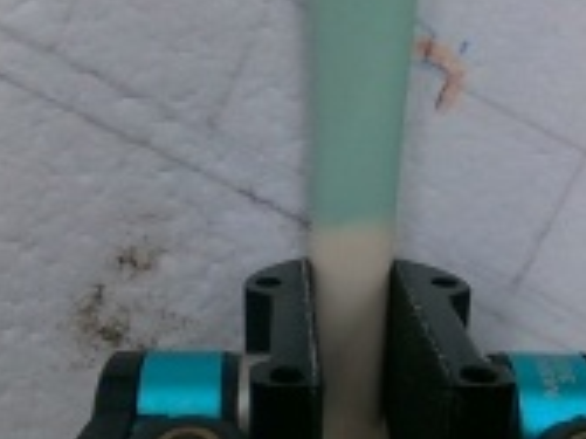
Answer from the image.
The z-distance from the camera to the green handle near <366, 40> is 0.09 metres.
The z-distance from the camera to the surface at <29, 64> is 0.10 metres.
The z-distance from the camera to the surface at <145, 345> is 0.11 metres.
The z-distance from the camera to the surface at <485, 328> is 0.11 metres.
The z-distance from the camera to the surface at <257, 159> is 0.11 metres.
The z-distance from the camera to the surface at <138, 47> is 0.10 metres.
